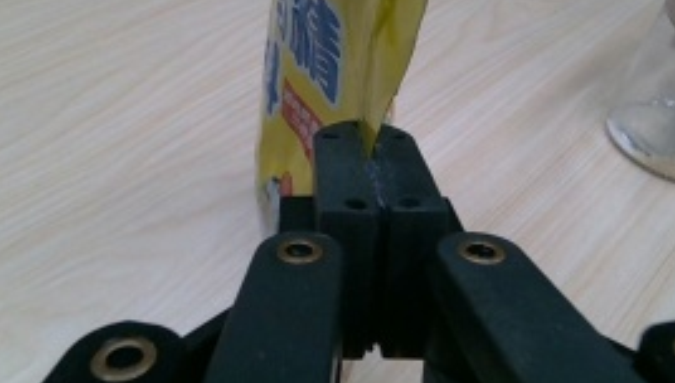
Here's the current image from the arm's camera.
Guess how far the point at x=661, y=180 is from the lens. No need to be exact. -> 30 centimetres
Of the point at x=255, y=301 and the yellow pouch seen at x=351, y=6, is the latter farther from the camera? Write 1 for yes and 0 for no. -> 1
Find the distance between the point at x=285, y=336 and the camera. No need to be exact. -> 6 centimetres
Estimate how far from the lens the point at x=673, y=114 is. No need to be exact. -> 28 centimetres
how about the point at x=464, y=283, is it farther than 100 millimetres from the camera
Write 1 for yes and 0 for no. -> 0
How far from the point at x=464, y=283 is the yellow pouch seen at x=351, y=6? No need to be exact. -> 6 centimetres
